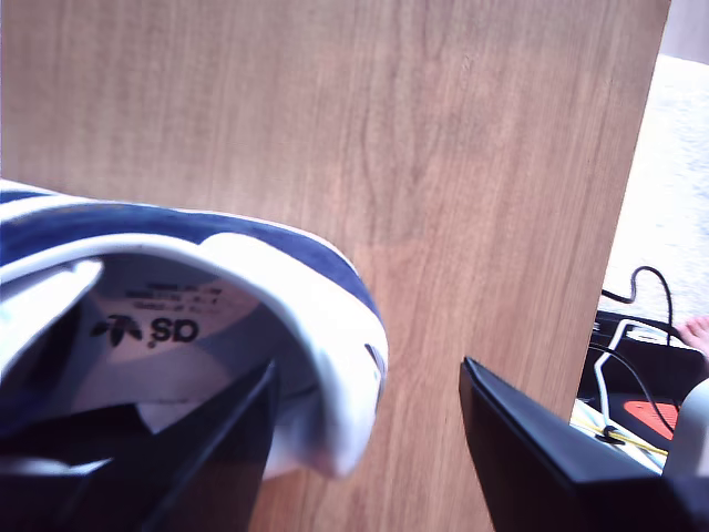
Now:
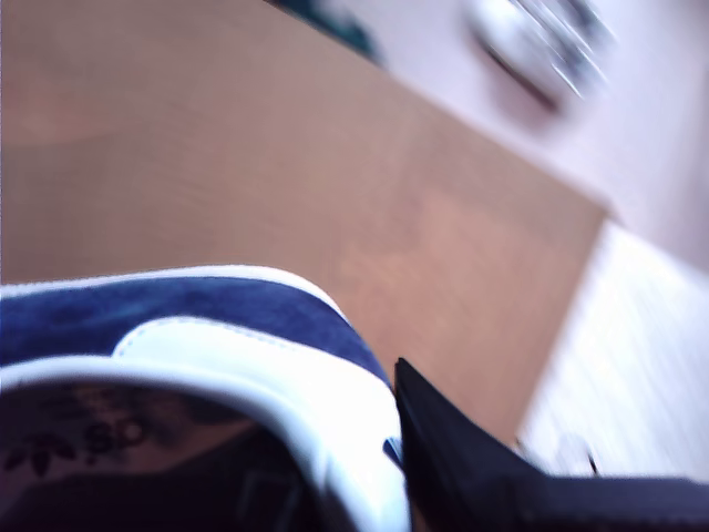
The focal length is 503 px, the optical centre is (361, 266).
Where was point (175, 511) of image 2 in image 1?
on the gripper
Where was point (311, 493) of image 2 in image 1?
on the gripper
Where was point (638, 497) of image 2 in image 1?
on the gripper
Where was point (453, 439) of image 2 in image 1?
on the gripper
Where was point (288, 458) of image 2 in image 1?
on the gripper
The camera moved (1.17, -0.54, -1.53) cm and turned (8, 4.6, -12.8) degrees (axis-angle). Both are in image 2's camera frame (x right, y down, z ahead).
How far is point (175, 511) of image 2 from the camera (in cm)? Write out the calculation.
Match in image 1: it moves with the camera, so can't triangulate
Depth by eye ≈ 5.3 cm
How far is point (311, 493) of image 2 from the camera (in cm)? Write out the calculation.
Match in image 1: it moves with the camera, so can't triangulate
Depth by eye ≈ 8.5 cm
